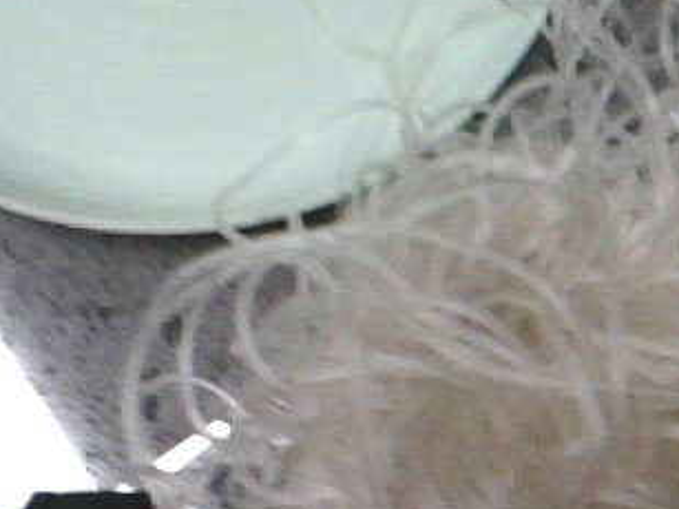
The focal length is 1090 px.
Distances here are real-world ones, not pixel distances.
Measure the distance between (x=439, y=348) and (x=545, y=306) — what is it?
0.02 m

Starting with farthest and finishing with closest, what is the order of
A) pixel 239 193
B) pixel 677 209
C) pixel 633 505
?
1. pixel 239 193
2. pixel 677 209
3. pixel 633 505

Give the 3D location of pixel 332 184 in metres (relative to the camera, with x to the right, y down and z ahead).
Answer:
(-0.001, -0.015, 0.239)

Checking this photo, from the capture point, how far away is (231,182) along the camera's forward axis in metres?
0.24

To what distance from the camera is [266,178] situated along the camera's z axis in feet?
0.79

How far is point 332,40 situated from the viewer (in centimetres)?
25.4

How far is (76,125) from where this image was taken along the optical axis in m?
0.25

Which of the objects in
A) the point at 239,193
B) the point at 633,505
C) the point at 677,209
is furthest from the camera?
the point at 239,193

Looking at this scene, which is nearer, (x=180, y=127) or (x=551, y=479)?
(x=551, y=479)

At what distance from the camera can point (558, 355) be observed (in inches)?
7.01

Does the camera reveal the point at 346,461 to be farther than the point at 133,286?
No

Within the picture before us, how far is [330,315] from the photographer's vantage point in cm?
20.8

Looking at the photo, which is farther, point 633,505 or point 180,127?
point 180,127

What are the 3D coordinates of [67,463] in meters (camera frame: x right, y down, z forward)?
(-0.058, 0.045, 0.239)

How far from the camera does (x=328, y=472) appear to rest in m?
0.19

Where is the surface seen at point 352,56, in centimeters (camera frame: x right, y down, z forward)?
(0.3, -4.6, 25.2)

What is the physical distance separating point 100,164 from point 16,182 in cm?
1.8

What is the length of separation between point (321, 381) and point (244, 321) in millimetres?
41

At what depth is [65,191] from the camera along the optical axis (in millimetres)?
244

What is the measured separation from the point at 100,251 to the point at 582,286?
4.50 inches

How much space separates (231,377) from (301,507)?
0.05 metres

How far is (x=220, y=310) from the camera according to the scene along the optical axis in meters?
0.24

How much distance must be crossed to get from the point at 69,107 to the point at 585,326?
134 millimetres
